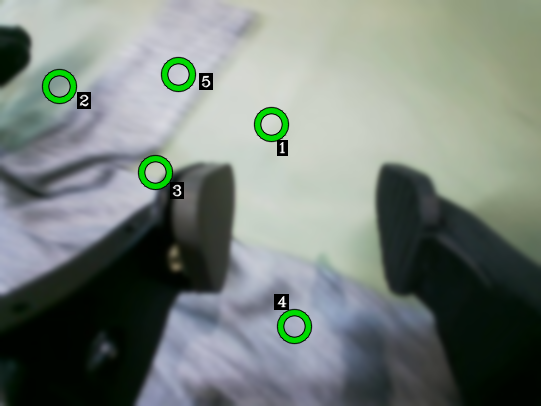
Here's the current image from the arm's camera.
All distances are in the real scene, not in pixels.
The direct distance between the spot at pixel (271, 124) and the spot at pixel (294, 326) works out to 13.8 cm.
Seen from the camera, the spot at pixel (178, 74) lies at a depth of 27.7 cm.
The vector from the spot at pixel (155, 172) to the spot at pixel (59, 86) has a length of 17.2 cm.
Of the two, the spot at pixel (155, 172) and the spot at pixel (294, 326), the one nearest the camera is the spot at pixel (294, 326).
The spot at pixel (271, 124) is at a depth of 22.7 cm.
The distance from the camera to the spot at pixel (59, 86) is 33.2 cm.
